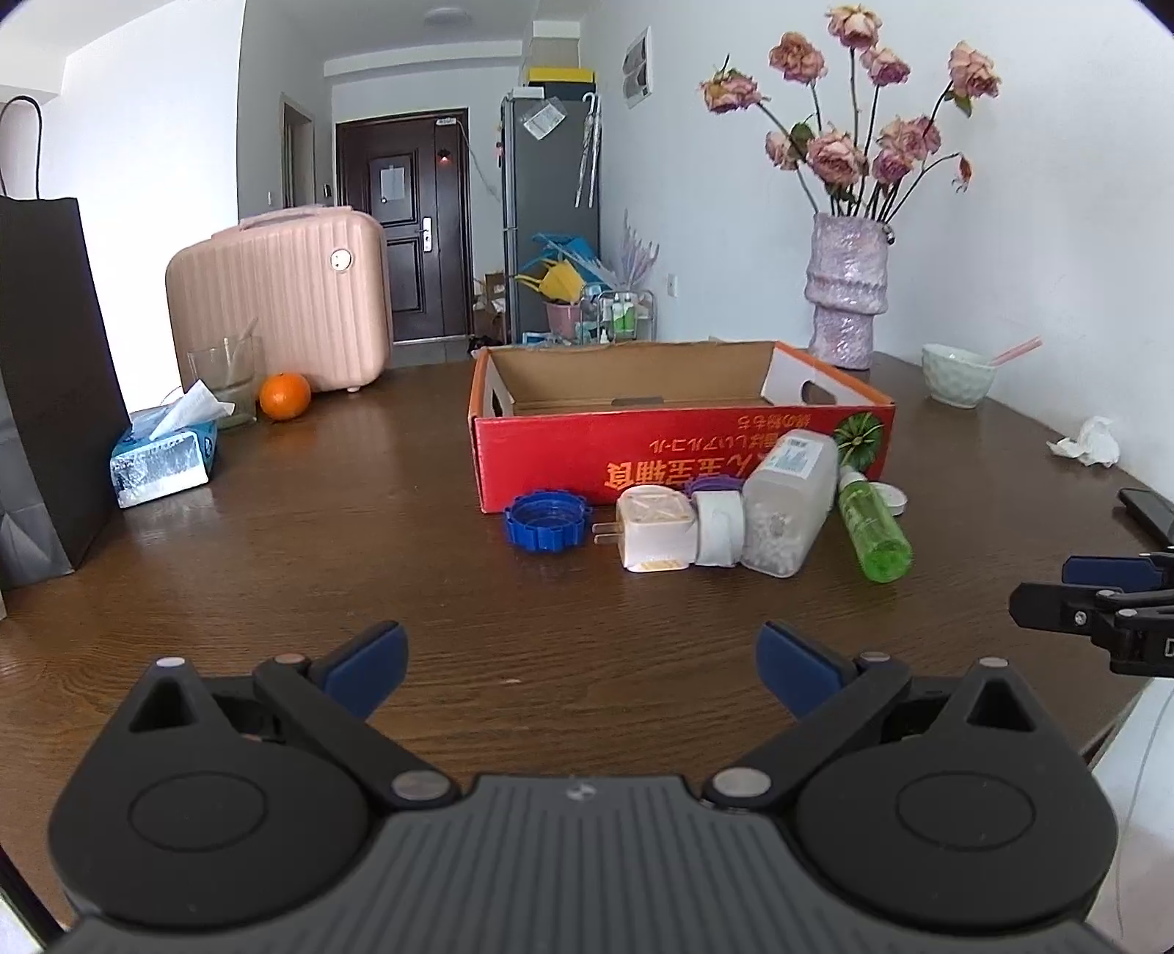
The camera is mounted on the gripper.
Moving the pink suitcase at pixel column 283, row 301 horizontally to reach the blue lid: right or left?
=> right
Does the blue lid measure narrower than 0.1 m?
=> yes
Which horizontal direction does the tissue pack take toward the red cardboard box at pixel column 683, row 456 in this image, right or left?
=> right
Would carrying the white plug adapter to the pink suitcase at pixel column 283, row 301 move it farther from the camera or closer to the camera?
=> farther
Is the white plug adapter on the right-hand or left-hand side of the pink suitcase at pixel column 283, row 301 in this picture?
=> right
Where the green spray bottle is the reference, is the blue lid right or left of it in the photo?
=> left
